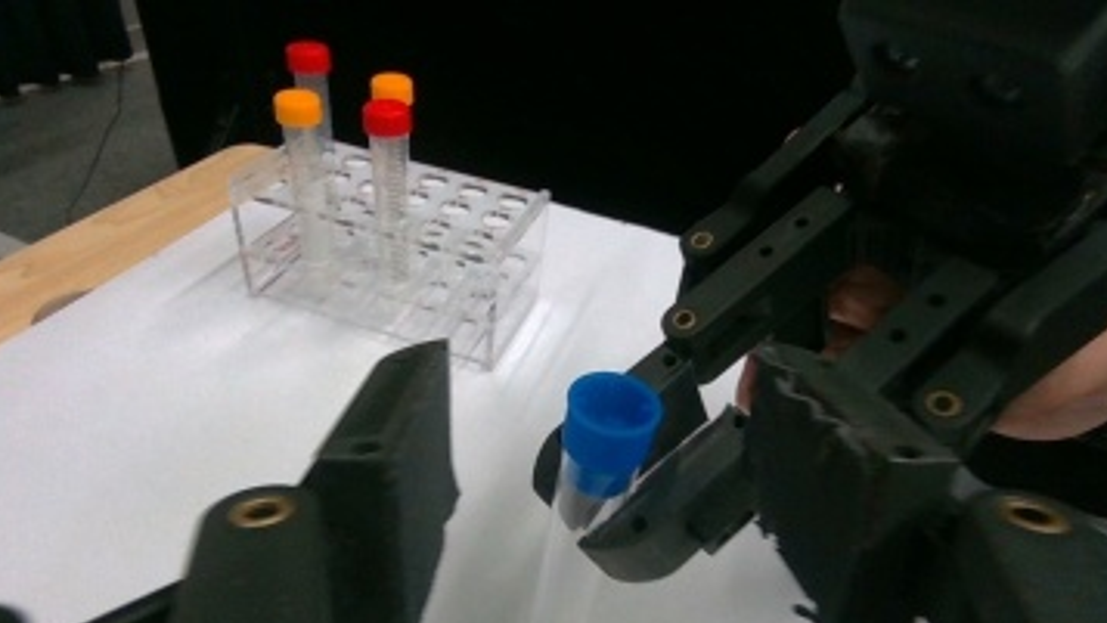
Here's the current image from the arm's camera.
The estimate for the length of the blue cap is 2 centimetres.
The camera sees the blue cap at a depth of 12 centimetres.
